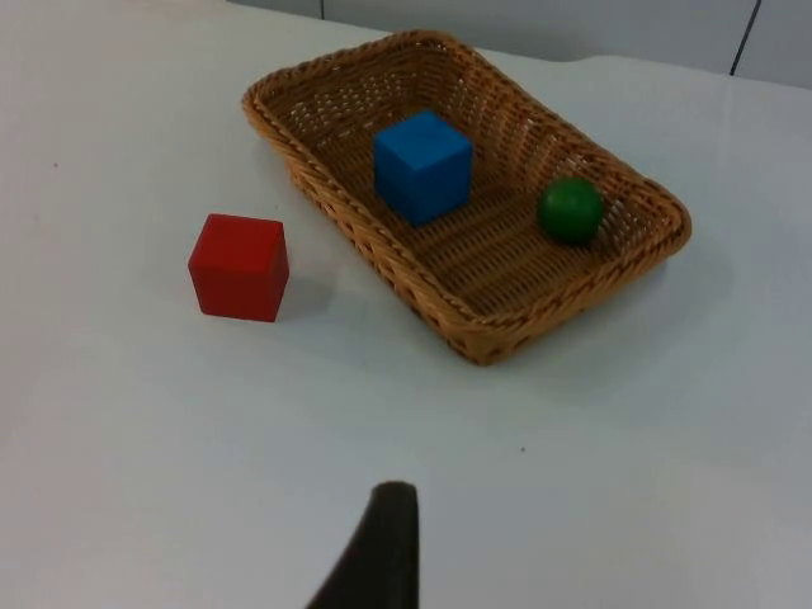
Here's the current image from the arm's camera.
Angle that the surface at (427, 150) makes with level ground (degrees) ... 0 deg
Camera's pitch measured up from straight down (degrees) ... 41 deg
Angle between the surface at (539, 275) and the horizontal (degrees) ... 2 deg
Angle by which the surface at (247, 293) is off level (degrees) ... 88 deg
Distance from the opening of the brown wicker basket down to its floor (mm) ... 56 mm
